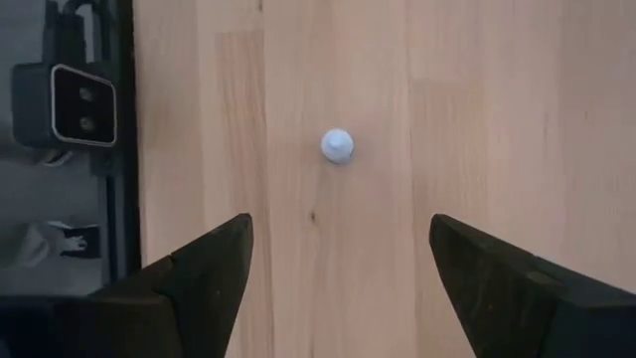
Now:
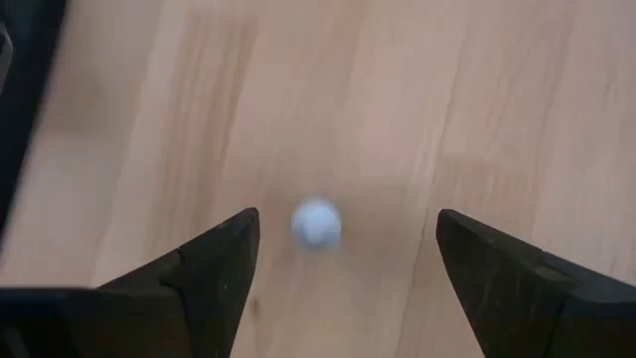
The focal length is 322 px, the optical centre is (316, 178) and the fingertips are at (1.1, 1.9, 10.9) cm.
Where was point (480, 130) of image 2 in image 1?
[433, 54]
